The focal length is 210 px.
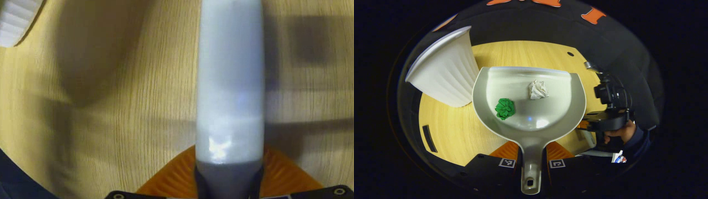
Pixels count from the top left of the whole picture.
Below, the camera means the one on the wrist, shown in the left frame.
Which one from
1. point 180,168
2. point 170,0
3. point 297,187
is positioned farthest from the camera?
point 170,0

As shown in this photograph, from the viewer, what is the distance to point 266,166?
0.103 m

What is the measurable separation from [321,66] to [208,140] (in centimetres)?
10.3

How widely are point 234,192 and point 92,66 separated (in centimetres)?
17.9

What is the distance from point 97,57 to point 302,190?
0.206 metres

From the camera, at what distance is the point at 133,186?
18.8cm

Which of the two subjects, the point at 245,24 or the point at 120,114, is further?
the point at 120,114

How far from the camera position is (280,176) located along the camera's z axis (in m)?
0.092

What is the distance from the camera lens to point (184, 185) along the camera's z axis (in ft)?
0.324

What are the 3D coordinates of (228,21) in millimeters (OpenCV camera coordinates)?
(25, -45, 98)

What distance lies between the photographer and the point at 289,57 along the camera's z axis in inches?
5.33

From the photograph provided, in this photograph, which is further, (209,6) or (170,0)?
(170,0)

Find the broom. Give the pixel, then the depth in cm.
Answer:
[229, 79], 9.9 cm

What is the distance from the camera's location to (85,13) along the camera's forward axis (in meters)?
0.211

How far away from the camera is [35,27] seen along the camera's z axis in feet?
0.846

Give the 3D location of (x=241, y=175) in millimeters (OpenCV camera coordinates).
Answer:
(32, 46, 101)

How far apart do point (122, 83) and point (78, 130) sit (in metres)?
0.085

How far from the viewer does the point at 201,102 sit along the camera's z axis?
0.107 meters
